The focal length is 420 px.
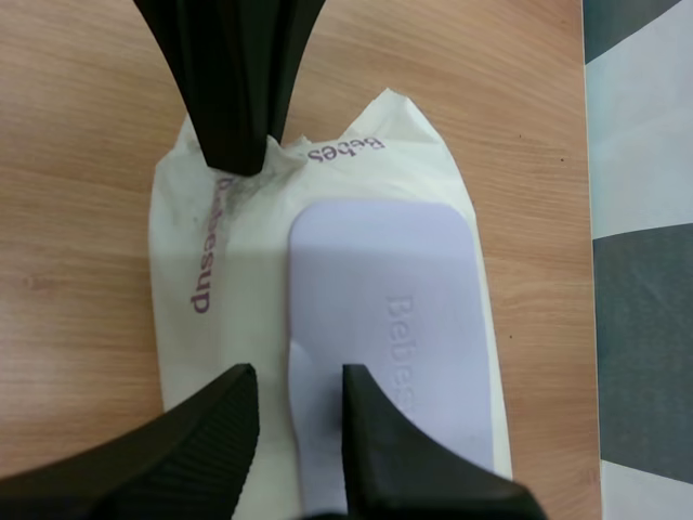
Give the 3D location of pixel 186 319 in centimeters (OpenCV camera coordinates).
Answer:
(-5.2, 1.8, 13.4)

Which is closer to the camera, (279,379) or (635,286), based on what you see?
(279,379)

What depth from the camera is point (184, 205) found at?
0.153 metres

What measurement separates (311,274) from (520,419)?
19.6cm

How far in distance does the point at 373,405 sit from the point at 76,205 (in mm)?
151

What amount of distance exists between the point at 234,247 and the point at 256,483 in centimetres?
7.1

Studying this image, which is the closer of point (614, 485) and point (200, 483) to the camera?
point (200, 483)

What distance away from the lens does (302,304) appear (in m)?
0.126

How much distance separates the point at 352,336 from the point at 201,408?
0.054 meters

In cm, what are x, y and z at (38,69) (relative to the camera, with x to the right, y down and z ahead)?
(-12.6, -7.9, 16.9)

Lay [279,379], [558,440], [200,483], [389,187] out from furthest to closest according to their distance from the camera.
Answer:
1. [558,440]
2. [389,187]
3. [279,379]
4. [200,483]

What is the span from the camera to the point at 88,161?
17.3cm

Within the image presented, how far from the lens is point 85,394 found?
162mm

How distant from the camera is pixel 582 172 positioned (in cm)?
31.2

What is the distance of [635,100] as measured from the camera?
0.300 metres

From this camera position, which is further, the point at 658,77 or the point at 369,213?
the point at 658,77

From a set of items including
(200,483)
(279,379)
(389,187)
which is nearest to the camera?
(200,483)

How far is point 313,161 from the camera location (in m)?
0.142

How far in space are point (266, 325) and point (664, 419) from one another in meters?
0.266

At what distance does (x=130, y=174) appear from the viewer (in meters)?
0.179

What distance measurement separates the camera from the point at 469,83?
0.895 feet

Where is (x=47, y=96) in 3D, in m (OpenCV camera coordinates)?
(-0.123, -0.068, 0.169)

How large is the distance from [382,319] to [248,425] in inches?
1.99
